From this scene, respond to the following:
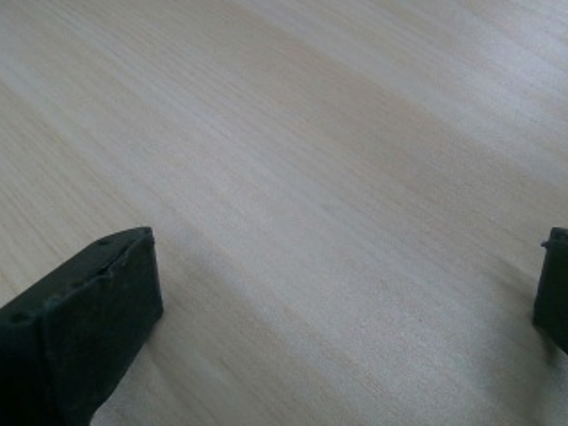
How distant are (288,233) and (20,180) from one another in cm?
8.3

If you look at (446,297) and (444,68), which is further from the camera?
(444,68)

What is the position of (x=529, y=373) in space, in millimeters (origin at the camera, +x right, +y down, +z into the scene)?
(59, 39, 88)

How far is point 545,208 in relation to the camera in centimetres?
10.7

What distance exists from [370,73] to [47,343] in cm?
12.0

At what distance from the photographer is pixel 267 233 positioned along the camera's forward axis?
0.109 m

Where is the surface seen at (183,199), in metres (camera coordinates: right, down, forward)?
(-0.029, -0.004, 0.115)

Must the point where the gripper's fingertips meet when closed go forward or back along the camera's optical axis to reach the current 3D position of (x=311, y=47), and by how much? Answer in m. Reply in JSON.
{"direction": "forward", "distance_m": 0.028}

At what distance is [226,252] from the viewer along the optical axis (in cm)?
10.7

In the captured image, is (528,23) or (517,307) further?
(528,23)

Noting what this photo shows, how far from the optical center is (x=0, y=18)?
15.5 centimetres

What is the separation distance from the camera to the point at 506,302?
0.315ft

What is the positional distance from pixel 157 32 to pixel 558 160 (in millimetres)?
146

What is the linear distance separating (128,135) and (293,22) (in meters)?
0.074

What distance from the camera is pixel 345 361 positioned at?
0.093m

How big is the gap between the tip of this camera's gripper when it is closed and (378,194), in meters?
0.017

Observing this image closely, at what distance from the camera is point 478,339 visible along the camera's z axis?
0.304ft

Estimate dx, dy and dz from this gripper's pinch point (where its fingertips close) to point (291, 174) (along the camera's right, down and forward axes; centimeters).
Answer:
(-1.4, -1.8, 0.5)

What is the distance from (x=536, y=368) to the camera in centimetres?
8.9

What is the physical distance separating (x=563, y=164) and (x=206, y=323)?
0.115 meters

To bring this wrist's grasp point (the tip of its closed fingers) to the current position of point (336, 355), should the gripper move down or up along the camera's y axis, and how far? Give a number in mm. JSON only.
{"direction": "down", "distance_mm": 28}

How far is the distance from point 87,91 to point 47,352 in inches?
4.17

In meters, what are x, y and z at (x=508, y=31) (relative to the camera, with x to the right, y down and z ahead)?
(0.085, -0.069, 0.139)

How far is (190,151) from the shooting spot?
0.401ft

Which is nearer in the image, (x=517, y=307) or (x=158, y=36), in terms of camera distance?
(x=517, y=307)
